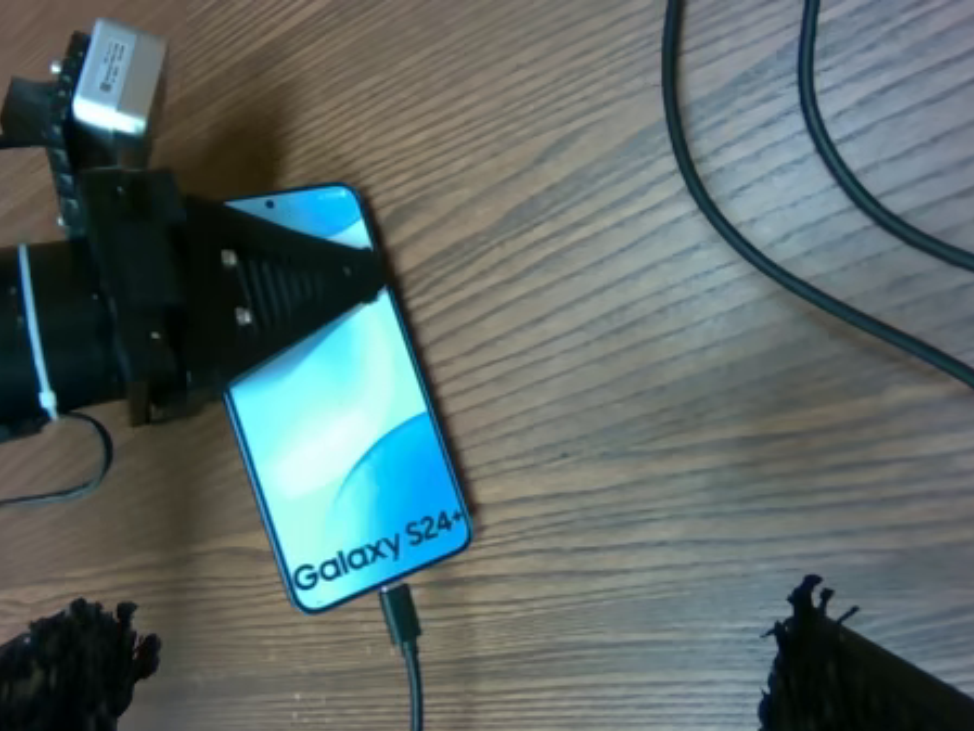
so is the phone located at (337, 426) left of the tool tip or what yes
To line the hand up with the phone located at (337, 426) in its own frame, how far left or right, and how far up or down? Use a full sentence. The in-plane displacement from the gripper axis to the phone located at (337, 426) amounts to 4.9 centimetres to the left and 5.9 centimetres down.
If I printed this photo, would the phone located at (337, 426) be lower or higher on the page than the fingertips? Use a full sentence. The phone located at (337, 426) is higher in the photo.
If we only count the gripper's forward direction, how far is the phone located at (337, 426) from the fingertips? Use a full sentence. Measured along the approach axis, the fingertips are short of the phone located at (337, 426) by 17.6 centimetres.
